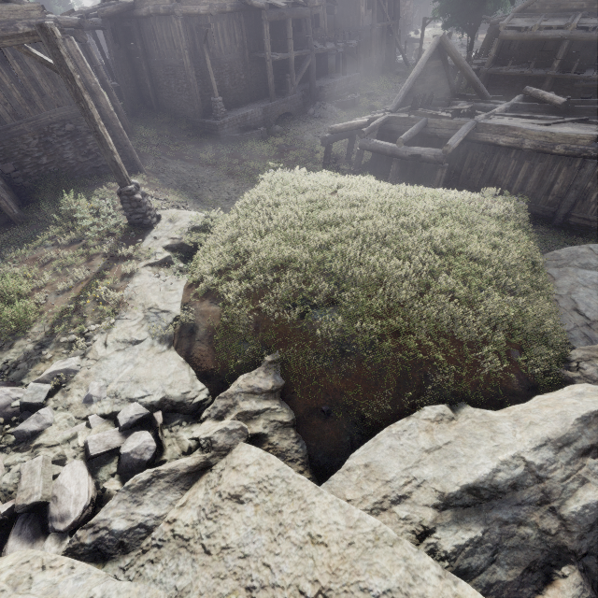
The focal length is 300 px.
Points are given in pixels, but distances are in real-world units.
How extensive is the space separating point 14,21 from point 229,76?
13817 mm

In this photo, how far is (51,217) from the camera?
1016cm

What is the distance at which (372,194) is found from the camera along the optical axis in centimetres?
814

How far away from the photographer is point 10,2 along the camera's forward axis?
9766mm

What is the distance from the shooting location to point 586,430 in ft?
14.2

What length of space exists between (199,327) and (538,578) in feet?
21.9

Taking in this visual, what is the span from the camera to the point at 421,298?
5.97m

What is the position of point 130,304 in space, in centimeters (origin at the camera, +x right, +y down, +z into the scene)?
(-397, 12, 704)

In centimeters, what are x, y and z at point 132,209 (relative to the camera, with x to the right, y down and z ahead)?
(-512, -274, 917)

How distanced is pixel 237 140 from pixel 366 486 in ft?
69.5

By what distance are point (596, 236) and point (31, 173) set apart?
75.5 feet

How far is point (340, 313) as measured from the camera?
5922 millimetres

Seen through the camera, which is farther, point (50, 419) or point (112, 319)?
point (112, 319)

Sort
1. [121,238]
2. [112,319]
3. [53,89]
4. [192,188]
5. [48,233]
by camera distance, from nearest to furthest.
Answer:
[112,319] < [121,238] < [48,233] < [53,89] < [192,188]

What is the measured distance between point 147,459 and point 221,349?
2.27 metres

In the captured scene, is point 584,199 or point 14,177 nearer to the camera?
point 14,177

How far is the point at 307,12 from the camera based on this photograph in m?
21.5

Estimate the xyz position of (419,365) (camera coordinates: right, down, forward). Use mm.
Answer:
(2205, 1227, 5492)

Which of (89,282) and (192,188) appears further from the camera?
(192,188)

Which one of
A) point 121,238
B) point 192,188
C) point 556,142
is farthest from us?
point 192,188

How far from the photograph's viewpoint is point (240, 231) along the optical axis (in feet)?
25.6

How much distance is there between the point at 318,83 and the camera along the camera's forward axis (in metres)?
25.8

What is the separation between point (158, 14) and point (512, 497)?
2692 cm
